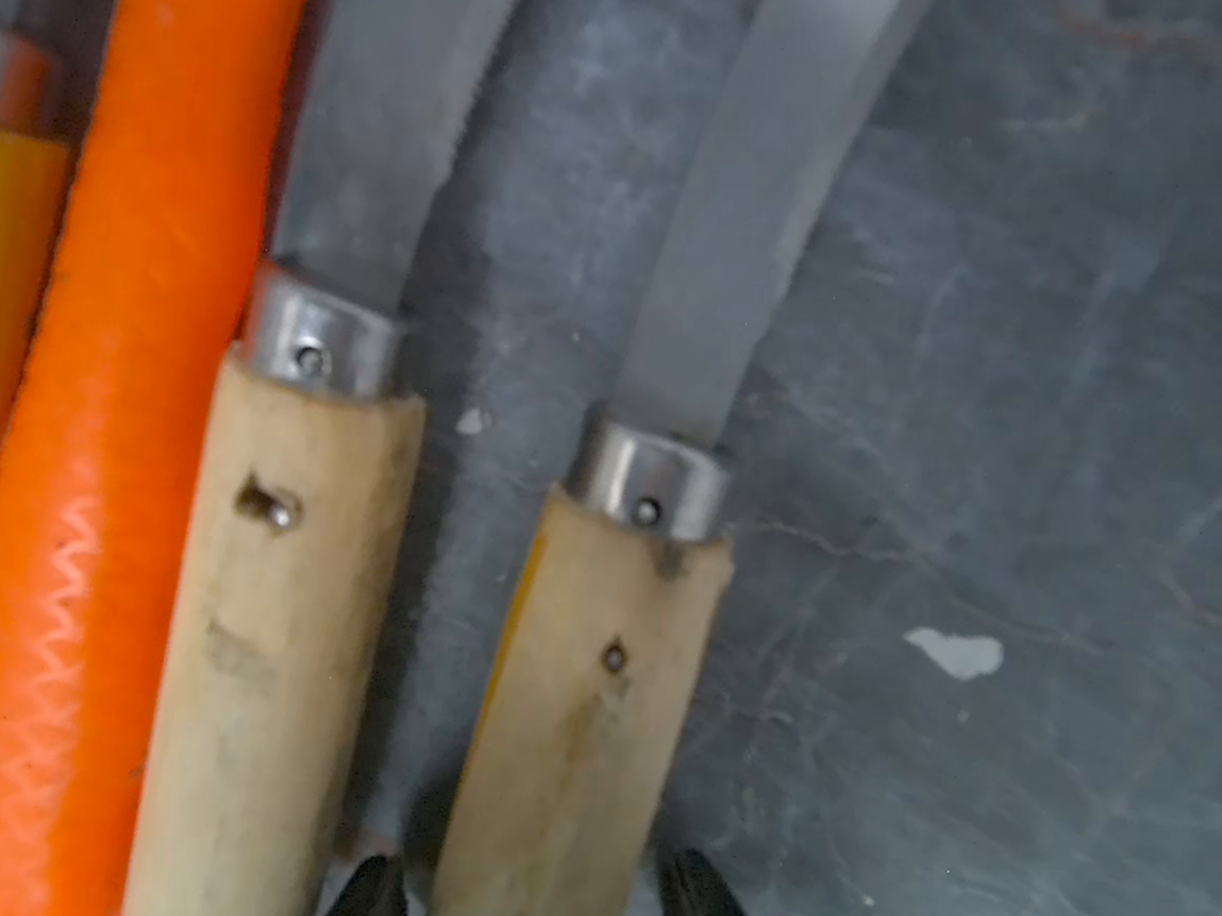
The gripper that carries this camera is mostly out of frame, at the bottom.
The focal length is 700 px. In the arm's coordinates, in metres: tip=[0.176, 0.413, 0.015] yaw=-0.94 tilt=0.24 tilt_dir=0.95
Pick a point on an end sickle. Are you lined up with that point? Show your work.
End sickle: at (593, 713)
Where the gripper would land: (539, 893)
Offset right in the picture ≈ 0.007 m
Offset up in the picture ≈ 0.037 m
Picture right, in the arm's axes = (cos(yaw), sin(yaw)) = (cos(-0.94), sin(-0.94)) = (0.590, -0.808)
Picture up, in the arm's axes = (-sin(yaw), cos(yaw)) = (0.808, 0.590)
Move = offset right × picture right + offset up × picture up = 0.007 × (0.590, -0.808) + 0.037 × (0.808, 0.590) = (0.034, 0.016) m
Goal = tip + move = (0.176, 0.413) + (0.034, 0.016) = (0.210, 0.429) m
Length of the move = √(0.034² + 0.016²) = 0.038 m
Lined up (within 0.02 m)? 0.038 ≥ 0.02, so no
